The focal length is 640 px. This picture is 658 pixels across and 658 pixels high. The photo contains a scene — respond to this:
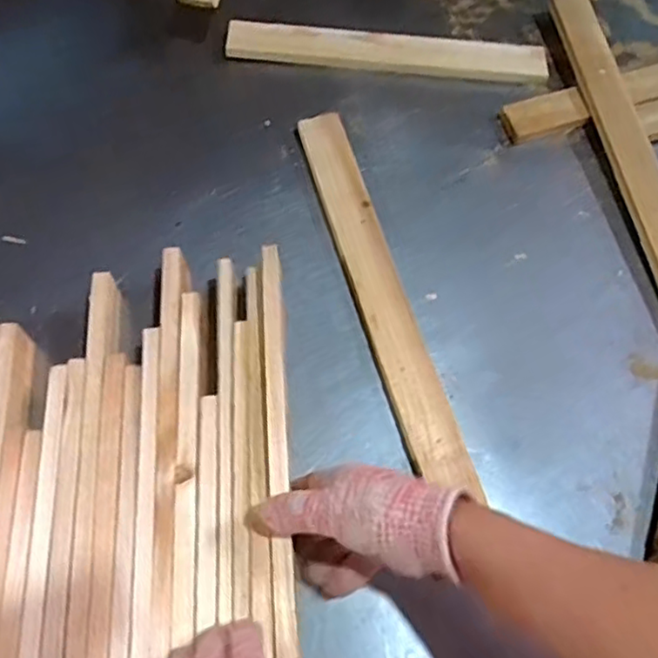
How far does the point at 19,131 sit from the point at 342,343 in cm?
43.7

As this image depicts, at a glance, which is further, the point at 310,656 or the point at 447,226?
the point at 447,226

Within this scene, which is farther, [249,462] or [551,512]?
[551,512]

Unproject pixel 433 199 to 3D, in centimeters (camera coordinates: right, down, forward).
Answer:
(12.0, -14.9, 73.7)

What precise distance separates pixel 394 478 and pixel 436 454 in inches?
5.41

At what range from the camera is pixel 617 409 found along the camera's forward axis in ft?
2.043

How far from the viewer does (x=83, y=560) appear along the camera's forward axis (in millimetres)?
488

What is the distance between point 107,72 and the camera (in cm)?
76.6

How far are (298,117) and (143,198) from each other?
0.716 feet

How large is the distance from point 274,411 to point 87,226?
307 millimetres

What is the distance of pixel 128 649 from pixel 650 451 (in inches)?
18.93

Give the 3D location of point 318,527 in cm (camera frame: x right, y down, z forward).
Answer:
(-0.8, 13.9, 45.0)

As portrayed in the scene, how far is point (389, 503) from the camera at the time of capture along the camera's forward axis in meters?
0.432

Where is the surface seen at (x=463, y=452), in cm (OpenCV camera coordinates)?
(12.1, 11.1, 57.6)

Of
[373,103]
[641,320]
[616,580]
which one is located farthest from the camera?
[373,103]

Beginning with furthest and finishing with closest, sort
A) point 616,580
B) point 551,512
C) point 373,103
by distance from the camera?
point 373,103
point 551,512
point 616,580

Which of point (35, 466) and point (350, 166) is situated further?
point (350, 166)

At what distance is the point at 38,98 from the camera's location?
29.04 inches

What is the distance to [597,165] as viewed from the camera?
0.768 metres

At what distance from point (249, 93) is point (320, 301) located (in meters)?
0.307

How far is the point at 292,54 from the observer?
0.803 m

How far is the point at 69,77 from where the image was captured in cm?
75.5

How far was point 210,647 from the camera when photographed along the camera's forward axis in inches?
16.95
